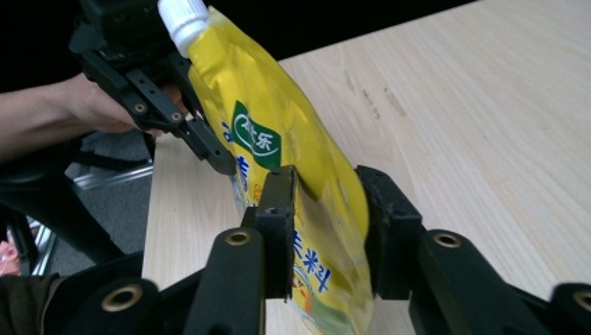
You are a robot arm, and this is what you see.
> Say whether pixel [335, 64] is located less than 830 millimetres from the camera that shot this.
yes
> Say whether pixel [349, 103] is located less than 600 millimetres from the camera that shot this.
yes
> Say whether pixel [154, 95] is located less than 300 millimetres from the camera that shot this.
yes
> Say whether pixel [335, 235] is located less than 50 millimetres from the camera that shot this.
no
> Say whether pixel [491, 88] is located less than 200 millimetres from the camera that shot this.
no
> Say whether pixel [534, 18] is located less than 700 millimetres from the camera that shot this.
yes
